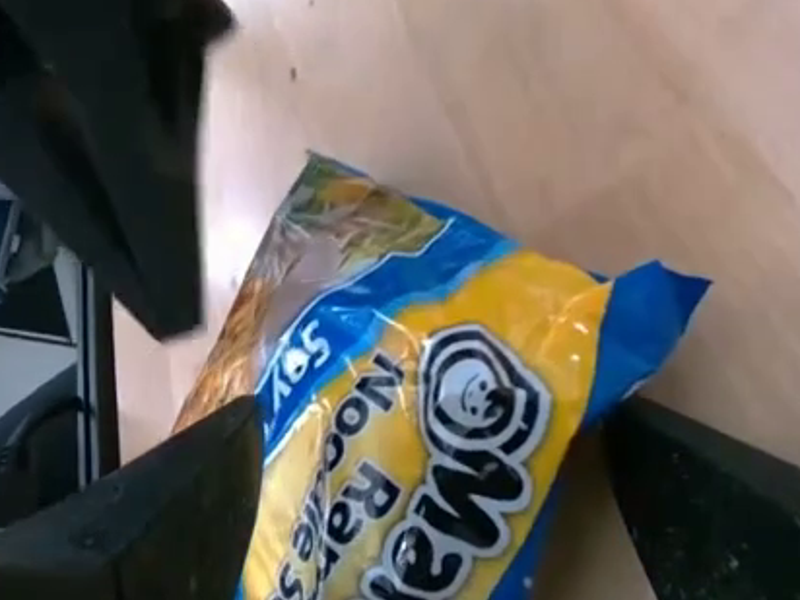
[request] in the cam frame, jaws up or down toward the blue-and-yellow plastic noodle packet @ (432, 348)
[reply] Up
